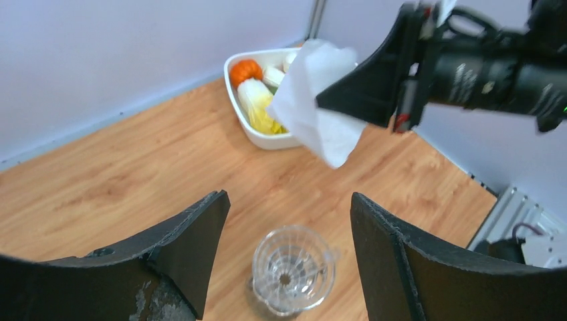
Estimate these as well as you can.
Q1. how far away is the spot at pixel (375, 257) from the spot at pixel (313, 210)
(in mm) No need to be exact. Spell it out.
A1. Five hundred one millimetres

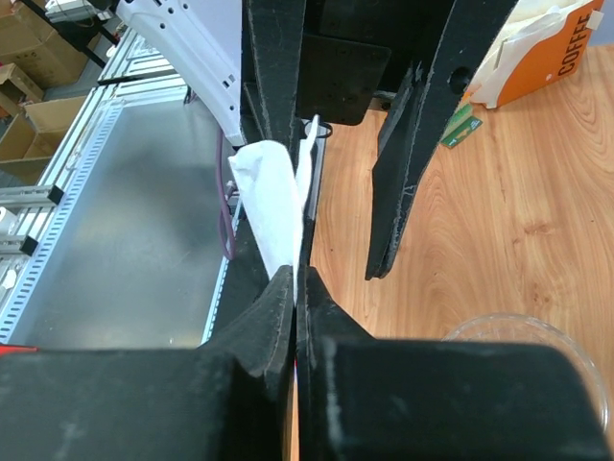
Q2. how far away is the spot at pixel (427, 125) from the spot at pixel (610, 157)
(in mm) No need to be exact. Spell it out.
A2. Five hundred fourteen millimetres

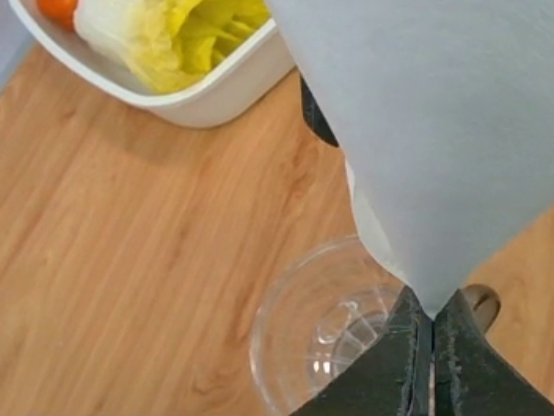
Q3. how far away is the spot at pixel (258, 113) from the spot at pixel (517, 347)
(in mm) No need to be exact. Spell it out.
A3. Three hundred seven millimetres

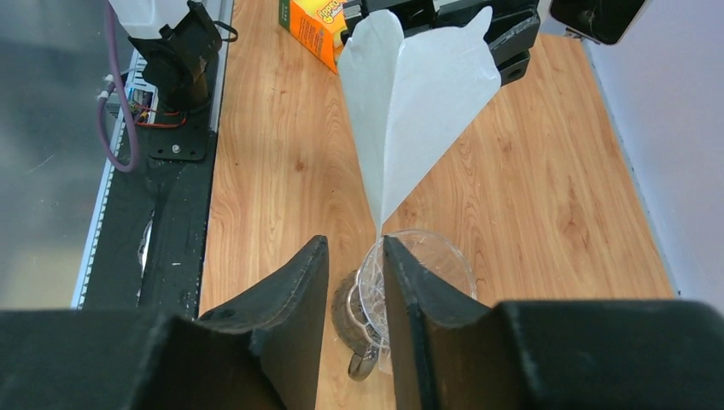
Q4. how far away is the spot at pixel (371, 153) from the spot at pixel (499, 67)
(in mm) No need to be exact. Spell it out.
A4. Eighty-eight millimetres

